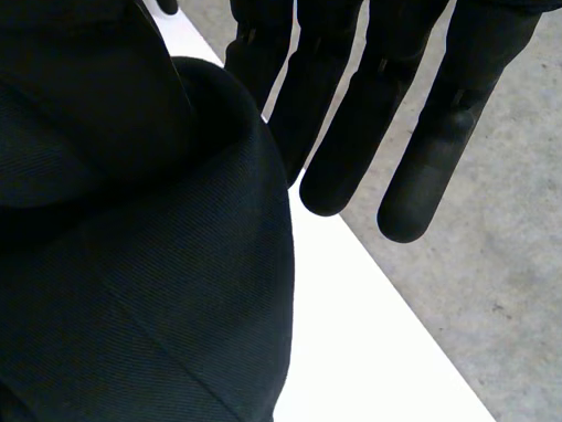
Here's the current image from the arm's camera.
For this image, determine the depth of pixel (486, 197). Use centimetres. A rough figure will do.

62 centimetres.

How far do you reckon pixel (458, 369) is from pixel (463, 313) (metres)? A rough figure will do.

0.10 metres.

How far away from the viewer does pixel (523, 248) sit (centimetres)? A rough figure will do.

61 centimetres.

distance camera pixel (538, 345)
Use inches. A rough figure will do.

24 inches.

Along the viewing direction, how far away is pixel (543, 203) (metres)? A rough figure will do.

0.58 metres.

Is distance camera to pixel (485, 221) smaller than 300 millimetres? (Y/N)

N.

